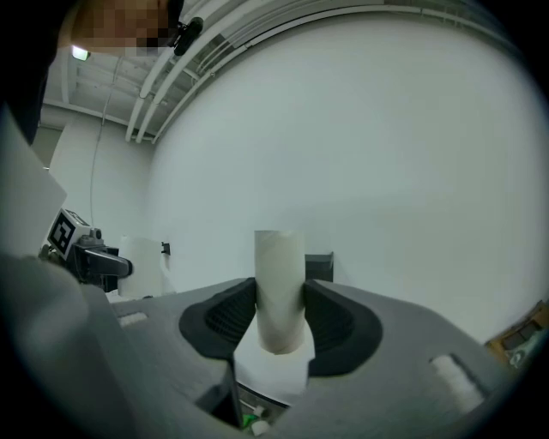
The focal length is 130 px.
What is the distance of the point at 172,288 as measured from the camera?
81.7cm

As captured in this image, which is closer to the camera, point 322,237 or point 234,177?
point 322,237

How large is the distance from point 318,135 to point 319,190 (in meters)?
0.18

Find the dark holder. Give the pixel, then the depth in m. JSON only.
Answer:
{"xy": [319, 266], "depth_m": 0.258}

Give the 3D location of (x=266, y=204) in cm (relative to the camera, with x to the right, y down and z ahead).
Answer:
(-3.1, -4.0, 42.6)

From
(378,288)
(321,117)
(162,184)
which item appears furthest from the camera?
(162,184)

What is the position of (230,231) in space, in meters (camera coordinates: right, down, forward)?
(-0.182, 0.058, 0.501)

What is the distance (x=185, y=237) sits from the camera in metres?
0.69

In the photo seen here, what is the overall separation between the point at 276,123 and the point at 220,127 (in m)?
0.38

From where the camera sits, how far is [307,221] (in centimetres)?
35.7

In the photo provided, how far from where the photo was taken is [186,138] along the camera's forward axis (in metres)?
0.84

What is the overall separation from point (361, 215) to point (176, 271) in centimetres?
112.6

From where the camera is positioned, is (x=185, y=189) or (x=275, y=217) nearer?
(x=275, y=217)

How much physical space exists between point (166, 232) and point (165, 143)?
1.17 metres

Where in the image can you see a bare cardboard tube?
(278,287)

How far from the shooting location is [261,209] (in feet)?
1.43

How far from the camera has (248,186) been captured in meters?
0.47

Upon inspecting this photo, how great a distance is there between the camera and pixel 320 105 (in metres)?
0.35

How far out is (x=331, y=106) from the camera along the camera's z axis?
0.33 meters
